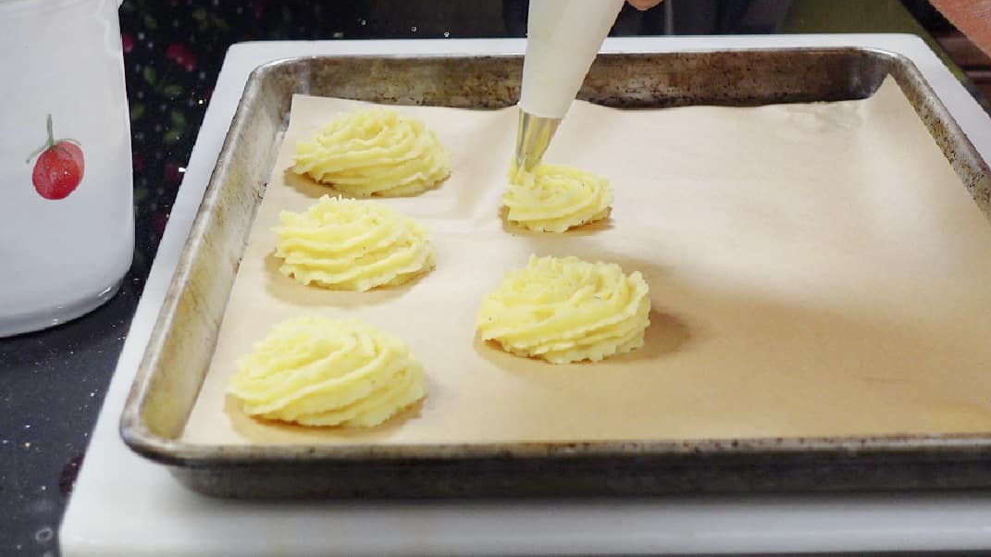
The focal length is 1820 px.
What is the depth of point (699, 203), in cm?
95.5
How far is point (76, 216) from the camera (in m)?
0.800
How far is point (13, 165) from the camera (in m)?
0.771
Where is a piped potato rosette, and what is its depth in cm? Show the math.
Position in the image: (327, 374)
Edge pixels: (233, 377), (422, 374)
Size in pixels = √((422 − 233)² + (377 − 374)²) = 189 px
Physical size ≈ 7.8 cm
Distance = focal length × physical size / size in pixels = 1820 × 7.8 / 189 = 75.1 cm
